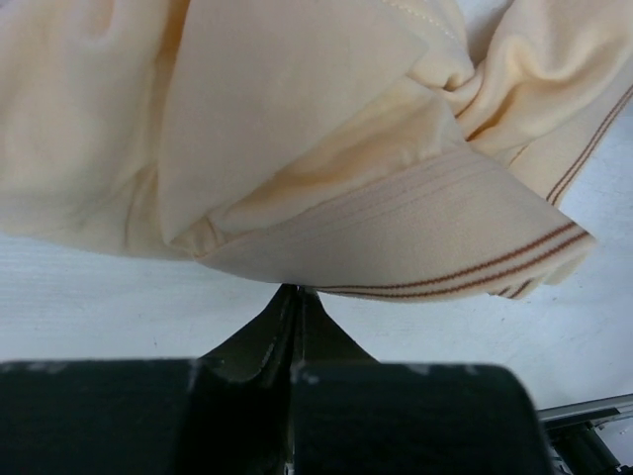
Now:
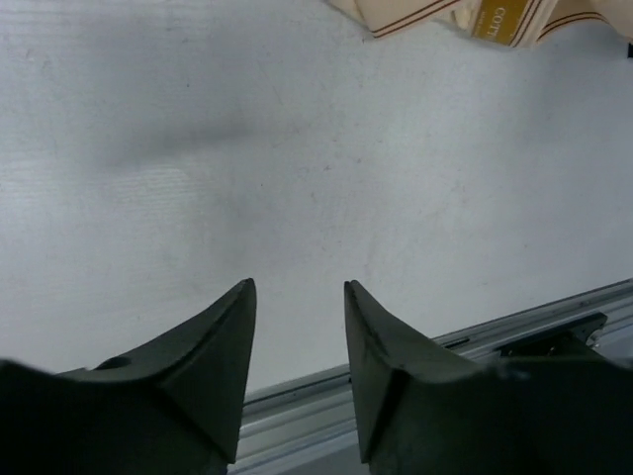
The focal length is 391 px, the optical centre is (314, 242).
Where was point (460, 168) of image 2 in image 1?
[615, 309]
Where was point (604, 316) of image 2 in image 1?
[620, 413]
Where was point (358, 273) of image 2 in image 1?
hidden
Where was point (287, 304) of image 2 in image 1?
hidden
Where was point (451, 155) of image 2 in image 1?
[618, 300]
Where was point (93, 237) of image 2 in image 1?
hidden
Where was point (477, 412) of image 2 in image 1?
on the gripper
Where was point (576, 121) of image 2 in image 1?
out of view
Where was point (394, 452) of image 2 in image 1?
on the gripper
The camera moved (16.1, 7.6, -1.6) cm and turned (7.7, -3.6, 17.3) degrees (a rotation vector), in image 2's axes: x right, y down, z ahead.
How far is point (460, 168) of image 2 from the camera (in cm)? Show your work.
Same point in image 1: (615, 309)
Lens distortion: small
Without the rotation = (615, 309) rotated by (-7.7, 3.6, -17.3) degrees = (677, 264)
Shift in x = 677 - 460 = 217 px
Pixels from centre = 677 - 314 = 363 px
Depth = (focal length * move right - pixels from centre * move ahead) / shift = (391 * 16.1 - 363 * (-1.6)) / 217 = (6295.1 - (-580.8)) / 217 = 6875.9 / 217 = 31.7 cm
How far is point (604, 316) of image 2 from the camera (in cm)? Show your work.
Same point in image 1: (620, 413)
Lens distortion: small
Without the rotation = (620, 413) rotated by (-7.7, 3.6, -17.3) degrees = (731, 374)
Shift in x = 731 - 604 = 127 px
Pixels from centre = 731 - 314 = 417 px
Depth = (focal length * move right - pixels from centre * move ahead) / shift = (391 * 16.1 - 417 * (-1.6)) / 127 = (6295.1 - (-667.2)) / 127 = 6962.3 / 127 = 54.8 cm
